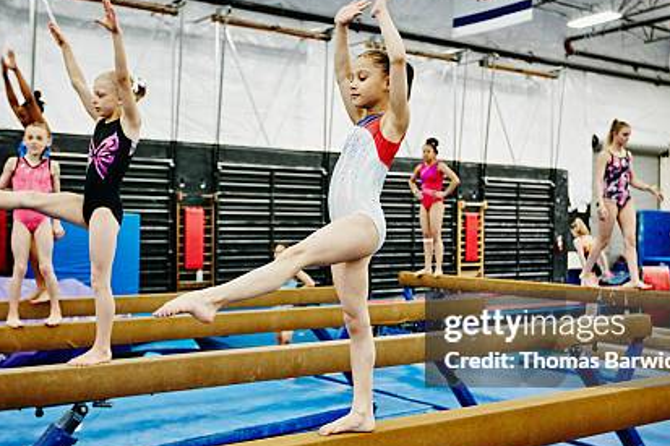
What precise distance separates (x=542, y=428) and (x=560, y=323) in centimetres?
237

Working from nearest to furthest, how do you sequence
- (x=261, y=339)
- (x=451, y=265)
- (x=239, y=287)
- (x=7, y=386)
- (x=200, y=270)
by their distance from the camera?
(x=239, y=287)
(x=7, y=386)
(x=261, y=339)
(x=200, y=270)
(x=451, y=265)

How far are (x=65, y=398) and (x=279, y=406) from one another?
3.29 m

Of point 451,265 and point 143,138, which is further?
point 451,265

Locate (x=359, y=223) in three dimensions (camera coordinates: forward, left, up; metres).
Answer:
(2.30, -0.08, 0.00)

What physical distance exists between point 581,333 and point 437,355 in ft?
3.49

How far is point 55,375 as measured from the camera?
9.86 feet

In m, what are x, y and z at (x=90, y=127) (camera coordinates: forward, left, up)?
(11.32, 3.77, 1.47)

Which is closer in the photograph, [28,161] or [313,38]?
[28,161]

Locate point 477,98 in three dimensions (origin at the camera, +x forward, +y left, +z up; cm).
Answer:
(1562, -303, 265)

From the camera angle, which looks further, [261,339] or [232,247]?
[232,247]

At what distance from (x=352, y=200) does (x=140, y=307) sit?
132 inches

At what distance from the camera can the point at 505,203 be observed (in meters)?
15.9

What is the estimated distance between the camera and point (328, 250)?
2214mm

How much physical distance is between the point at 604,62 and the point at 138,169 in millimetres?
12066

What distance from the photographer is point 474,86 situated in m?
15.5

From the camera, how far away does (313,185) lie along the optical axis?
1338cm

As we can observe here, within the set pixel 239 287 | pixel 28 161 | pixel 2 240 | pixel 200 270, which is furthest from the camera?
pixel 200 270

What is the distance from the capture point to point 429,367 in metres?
7.00

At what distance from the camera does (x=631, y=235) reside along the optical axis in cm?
668

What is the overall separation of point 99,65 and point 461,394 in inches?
326

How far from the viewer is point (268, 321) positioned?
4855 mm

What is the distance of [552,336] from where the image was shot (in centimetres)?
483
